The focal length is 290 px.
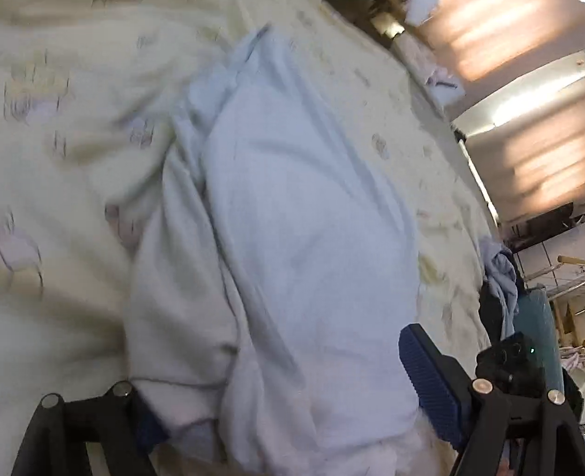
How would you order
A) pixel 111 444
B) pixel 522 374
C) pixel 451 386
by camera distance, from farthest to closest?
pixel 522 374
pixel 451 386
pixel 111 444

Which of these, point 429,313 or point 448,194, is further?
point 448,194

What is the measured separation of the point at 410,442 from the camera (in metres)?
0.205

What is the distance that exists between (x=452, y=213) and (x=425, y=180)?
6.74 inches

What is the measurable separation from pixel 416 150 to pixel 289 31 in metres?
0.358

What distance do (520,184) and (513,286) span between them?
5.910ft

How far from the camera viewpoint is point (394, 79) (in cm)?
58.4

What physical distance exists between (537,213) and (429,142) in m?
2.263

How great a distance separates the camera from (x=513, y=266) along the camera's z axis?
2.219ft

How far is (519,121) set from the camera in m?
1.419

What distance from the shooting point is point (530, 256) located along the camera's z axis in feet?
6.812

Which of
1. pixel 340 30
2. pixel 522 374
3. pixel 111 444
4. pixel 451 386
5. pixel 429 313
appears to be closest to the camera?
pixel 111 444

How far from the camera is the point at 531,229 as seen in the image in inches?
81.44

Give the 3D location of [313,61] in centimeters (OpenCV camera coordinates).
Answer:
(2.7, -24.5, 34.5)

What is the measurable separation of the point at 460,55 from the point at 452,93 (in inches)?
15.08

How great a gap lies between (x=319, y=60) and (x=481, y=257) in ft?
2.209

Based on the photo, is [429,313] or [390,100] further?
[390,100]

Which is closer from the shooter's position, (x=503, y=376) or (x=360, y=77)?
(x=503, y=376)

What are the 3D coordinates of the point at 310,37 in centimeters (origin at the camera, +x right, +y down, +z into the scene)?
(2.5, -31.3, 36.8)

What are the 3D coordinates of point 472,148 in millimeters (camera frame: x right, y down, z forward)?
(1292, -661, 1713)

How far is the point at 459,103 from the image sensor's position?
149.8cm

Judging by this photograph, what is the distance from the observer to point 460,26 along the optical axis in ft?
3.625

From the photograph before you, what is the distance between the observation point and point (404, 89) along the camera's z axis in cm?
62.8
